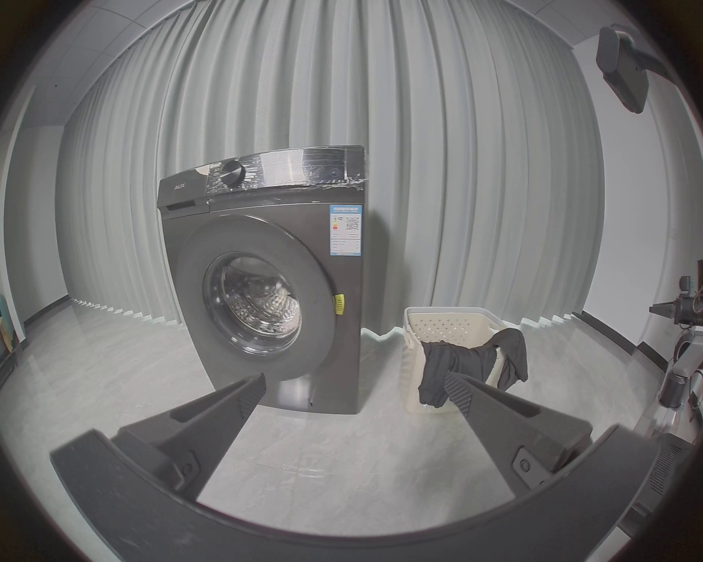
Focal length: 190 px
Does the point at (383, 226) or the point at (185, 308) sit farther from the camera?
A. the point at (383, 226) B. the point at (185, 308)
A
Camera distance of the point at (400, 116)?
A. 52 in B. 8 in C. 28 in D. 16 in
C
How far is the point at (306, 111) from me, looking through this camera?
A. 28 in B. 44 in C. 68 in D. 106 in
A
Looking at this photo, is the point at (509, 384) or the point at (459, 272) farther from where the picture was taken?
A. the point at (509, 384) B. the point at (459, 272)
B
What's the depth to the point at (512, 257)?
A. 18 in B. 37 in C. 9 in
B
